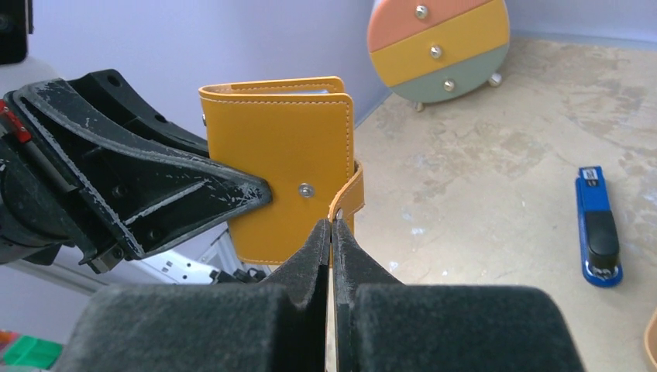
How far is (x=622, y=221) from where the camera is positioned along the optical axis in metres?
0.405

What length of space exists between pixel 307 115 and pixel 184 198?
8.4 cm

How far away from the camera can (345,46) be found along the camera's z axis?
2.488 feet

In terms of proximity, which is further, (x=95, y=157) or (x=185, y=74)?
(x=185, y=74)

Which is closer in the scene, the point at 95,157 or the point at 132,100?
the point at 95,157

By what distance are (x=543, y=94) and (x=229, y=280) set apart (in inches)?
23.64

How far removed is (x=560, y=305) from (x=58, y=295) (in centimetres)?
102.3

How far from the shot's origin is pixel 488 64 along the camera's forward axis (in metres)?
0.590

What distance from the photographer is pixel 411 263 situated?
521mm

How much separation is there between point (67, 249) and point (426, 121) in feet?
2.480

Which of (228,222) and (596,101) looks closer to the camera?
(228,222)

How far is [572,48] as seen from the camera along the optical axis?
59.7cm

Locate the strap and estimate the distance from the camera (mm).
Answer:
[348,198], 152 mm

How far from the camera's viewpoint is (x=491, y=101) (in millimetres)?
623

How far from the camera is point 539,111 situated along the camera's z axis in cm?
55.7

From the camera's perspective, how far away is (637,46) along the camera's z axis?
1.743 feet

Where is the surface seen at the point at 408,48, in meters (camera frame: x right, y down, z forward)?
(0.129, -0.249, 0.583)

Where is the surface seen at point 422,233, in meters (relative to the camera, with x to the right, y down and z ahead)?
(0.141, 0.067, 0.541)
